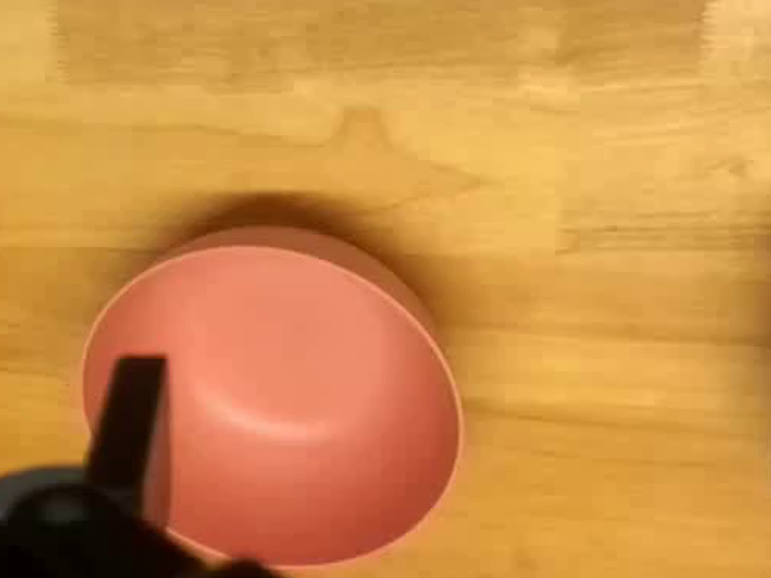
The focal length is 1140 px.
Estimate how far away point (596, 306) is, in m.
0.51
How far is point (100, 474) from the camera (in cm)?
12.5
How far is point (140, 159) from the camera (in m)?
0.52
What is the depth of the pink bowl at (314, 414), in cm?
52.9
